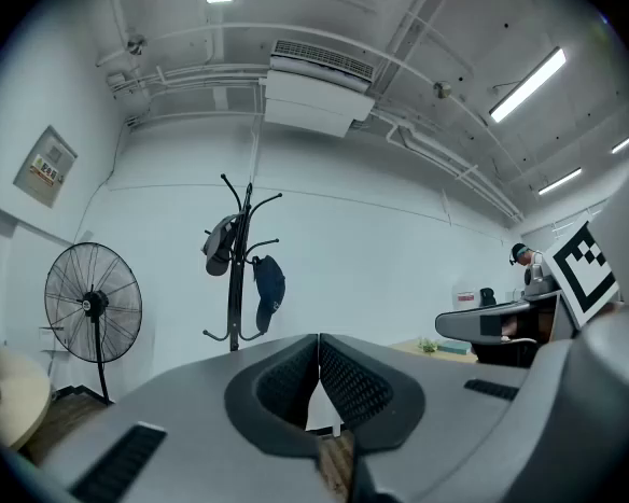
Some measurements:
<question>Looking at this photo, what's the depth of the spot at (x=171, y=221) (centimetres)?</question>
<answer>119.3</answer>
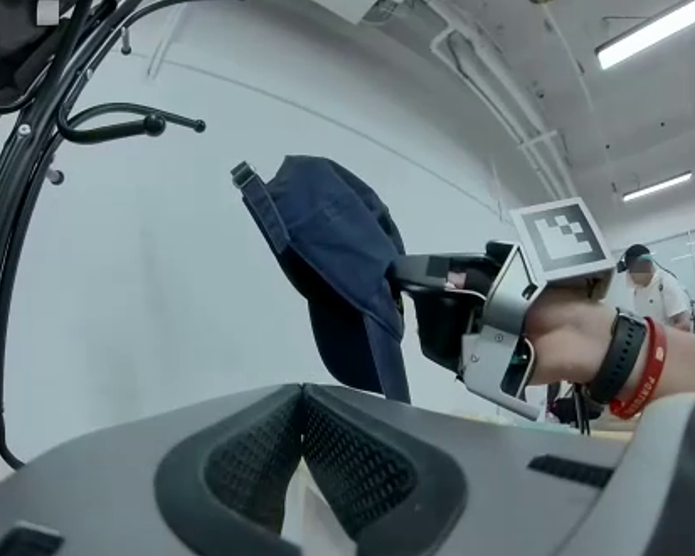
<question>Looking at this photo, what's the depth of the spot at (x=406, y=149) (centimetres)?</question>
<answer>156.0</answer>
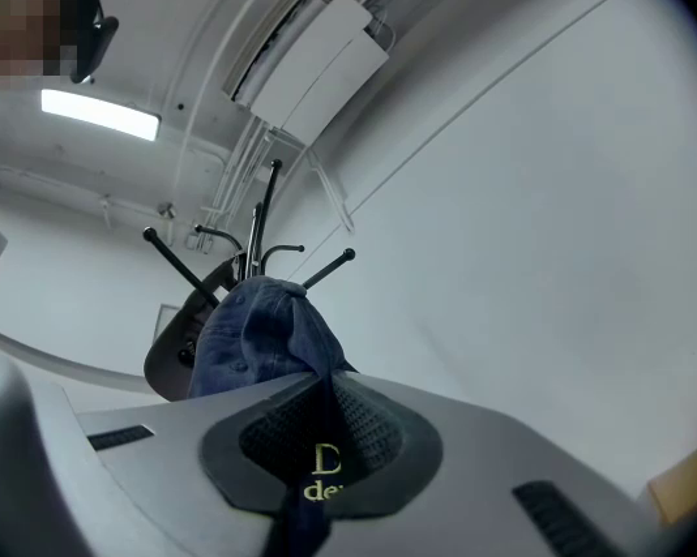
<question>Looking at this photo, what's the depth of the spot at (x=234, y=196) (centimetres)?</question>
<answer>191.5</answer>
